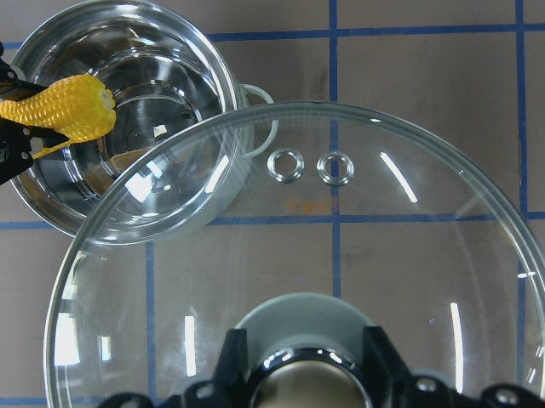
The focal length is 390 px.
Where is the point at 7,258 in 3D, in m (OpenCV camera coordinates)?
(-0.359, 0.076, 0.520)

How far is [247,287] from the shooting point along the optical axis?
0.48 m

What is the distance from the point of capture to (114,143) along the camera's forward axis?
476 millimetres

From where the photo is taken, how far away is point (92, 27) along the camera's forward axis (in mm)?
393

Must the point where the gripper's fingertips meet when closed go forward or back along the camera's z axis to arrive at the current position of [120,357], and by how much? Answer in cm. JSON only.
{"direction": "forward", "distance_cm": 5.2}

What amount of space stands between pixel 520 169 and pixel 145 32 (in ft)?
1.55

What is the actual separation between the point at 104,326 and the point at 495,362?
1.461 ft

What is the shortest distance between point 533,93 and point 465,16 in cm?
12.9

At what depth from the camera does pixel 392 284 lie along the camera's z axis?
503 millimetres

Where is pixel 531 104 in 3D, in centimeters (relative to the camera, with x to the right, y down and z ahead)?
(32.0, -12.2, 49.2)

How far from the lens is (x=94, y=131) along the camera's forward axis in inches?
12.97

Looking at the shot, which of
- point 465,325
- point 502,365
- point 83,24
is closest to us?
point 83,24

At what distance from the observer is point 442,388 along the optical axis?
4.35 inches

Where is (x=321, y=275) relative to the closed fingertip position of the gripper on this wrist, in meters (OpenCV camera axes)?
(0.046, 0.036, 0.347)

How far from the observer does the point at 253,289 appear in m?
0.48

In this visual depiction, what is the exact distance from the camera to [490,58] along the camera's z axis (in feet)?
1.61

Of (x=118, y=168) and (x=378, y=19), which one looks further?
(x=378, y=19)

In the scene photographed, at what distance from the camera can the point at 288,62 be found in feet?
1.65

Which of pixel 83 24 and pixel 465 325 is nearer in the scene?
pixel 83 24

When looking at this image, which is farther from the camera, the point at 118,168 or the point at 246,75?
the point at 246,75

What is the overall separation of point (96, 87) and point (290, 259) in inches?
11.74

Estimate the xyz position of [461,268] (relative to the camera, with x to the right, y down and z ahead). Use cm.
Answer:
(22.7, 8.3, 48.7)

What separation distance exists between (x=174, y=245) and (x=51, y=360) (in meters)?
0.27

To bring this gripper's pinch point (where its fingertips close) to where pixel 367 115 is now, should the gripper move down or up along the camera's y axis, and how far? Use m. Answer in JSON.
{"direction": "up", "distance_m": 0.102}

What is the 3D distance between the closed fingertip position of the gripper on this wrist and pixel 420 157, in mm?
112

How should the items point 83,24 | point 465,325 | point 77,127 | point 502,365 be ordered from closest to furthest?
1. point 77,127
2. point 83,24
3. point 502,365
4. point 465,325

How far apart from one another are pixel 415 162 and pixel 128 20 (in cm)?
32.7
